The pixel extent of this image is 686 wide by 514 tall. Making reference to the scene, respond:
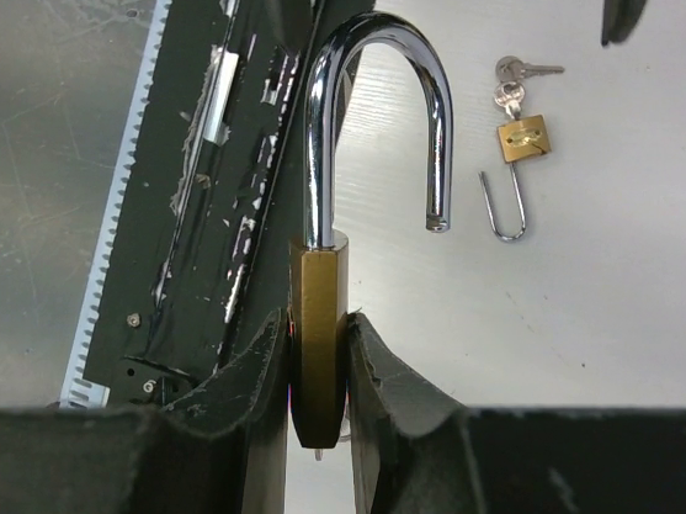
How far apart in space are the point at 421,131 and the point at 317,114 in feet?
0.808

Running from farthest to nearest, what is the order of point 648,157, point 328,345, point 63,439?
point 648,157
point 328,345
point 63,439

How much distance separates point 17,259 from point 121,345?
0.122m

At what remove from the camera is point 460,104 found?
13.64 inches

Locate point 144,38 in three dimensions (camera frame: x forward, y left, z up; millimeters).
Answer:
(379, 159, 174)

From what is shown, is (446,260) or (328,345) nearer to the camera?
(328,345)

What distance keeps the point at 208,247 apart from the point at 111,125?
0.130 meters

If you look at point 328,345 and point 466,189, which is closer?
point 328,345

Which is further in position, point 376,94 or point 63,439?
point 376,94

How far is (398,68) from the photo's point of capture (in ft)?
1.159

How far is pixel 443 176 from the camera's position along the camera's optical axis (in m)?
0.140

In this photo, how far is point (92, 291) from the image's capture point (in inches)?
15.29

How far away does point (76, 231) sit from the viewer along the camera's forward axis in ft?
1.281

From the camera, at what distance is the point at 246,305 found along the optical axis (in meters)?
0.387

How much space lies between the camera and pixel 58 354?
1.295 feet

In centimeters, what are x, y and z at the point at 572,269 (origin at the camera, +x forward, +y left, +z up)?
(33.5, -15.7, -0.9)

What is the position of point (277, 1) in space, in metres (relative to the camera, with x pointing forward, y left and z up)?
(0.123, 0.017, 0.065)

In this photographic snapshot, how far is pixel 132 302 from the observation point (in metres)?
0.381

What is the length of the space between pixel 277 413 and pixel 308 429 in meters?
0.048

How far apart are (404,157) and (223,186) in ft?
0.460

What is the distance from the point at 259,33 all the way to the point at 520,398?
0.331 m

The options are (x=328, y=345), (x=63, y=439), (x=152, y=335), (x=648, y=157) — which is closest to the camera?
(x=63, y=439)

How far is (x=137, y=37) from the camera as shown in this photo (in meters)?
0.381
